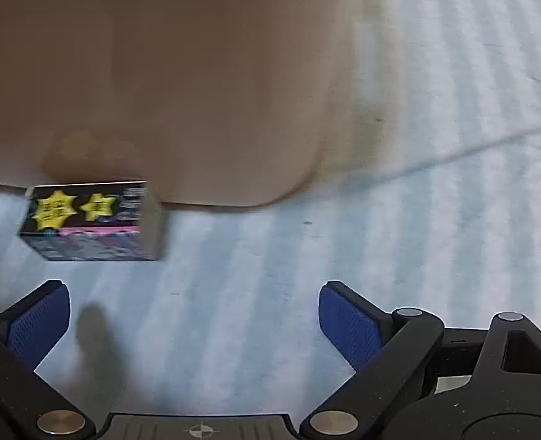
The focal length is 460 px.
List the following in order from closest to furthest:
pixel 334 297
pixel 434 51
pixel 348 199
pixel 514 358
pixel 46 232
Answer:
pixel 514 358
pixel 334 297
pixel 46 232
pixel 348 199
pixel 434 51

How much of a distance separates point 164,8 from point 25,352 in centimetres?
8.8

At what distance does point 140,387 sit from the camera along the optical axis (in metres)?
0.150

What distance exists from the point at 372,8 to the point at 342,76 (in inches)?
2.69

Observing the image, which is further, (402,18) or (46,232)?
(402,18)

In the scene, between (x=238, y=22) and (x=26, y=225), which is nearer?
(x=238, y=22)

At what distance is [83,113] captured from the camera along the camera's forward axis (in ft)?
0.431

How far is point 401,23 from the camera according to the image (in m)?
0.245

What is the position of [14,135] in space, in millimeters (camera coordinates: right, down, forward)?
(-91, -29, 145)

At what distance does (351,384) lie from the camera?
0.073 metres

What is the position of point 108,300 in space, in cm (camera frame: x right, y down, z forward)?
(-6.0, 3.1, 16.6)

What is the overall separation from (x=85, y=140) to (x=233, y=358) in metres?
0.090

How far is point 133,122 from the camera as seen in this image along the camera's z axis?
0.136 m

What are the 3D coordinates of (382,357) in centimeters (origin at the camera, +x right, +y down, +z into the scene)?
(2.1, 2.5, 8.1)

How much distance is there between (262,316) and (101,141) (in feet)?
0.271

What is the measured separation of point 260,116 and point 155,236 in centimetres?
6.8

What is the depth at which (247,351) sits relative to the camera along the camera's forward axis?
0.156m

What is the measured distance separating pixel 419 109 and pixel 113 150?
0.141m

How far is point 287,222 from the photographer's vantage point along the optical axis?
18.1 centimetres

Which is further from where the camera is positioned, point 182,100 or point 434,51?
point 434,51

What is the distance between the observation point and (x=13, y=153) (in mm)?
157

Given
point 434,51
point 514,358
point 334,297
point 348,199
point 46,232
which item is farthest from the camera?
point 434,51

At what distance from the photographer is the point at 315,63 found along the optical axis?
0.128 m
